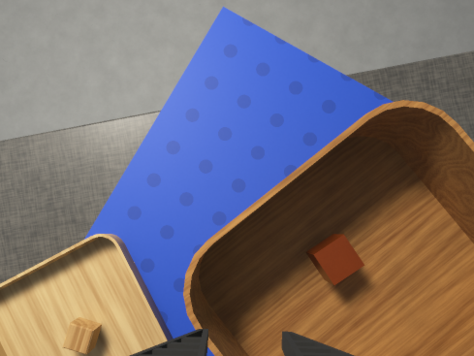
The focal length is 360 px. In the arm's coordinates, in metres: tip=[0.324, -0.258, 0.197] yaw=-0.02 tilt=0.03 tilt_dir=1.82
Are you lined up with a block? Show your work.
Block: at (334, 258)
Spot straight below the gripper: (235, 278)
Offset right in the image ≈ 0.079 m
Offset up in the image ≈ 0.023 m
Image right, in the arm's axes = (cos(yaw), sin(yaw)) = (cos(-0.02), sin(-0.02)) = (1.000, -0.020)
Image up, in the arm's axes = (-sin(yaw), cos(yaw)) = (0.020, 1.000)
Move = offset right × image right + offset up × image up = 0.079 × (1.000, -0.020) + 0.023 × (0.020, 1.000) = (0.079, 0.021) m
New position = tip + move = (0.324, -0.258) + (0.079, 0.021) = (0.403, -0.237) m
Distance to move = √(0.079² + 0.021²) = 0.082 m
Lined up (within 0.02 m)? 0.082 ≥ 0.02, so no
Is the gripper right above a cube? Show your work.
Cube: at (81, 336)
Spot straight below the gripper: (235, 278)
Offset right in the image ≈ -0.126 m
Offset up in the image ≈ -0.047 m
Image right, in the arm's axes = (cos(yaw), sin(yaw)) = (cos(-0.02), sin(-0.02)) = (1.000, -0.020)
Image up, in the arm's axes = (-sin(yaw), cos(yaw)) = (0.020, 1.000)
Move = offset right × image right + offset up × image up = -0.126 × (1.000, -0.020) + (-0.047) × (0.020, 1.000) = (-0.127, -0.044) m
New position = tip + move = (0.324, -0.258) + (-0.127, -0.044) = (0.197, -0.302) m
Distance to move = √((-0.127)² + (-0.044)²) = 0.134 m
Lined up (within 0.02 m)? 0.134 ≥ 0.02, so no
